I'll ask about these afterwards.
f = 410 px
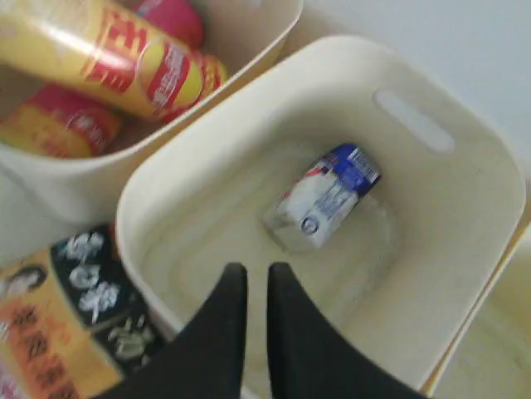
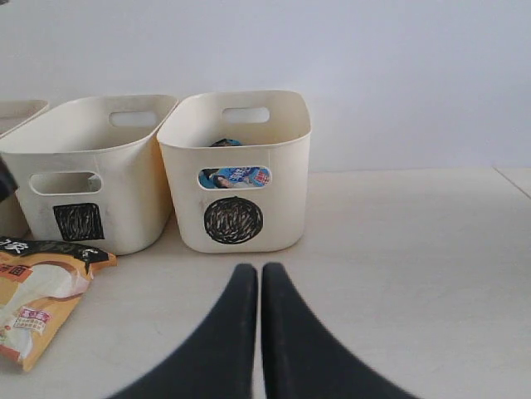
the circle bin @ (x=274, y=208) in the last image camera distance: 47cm.
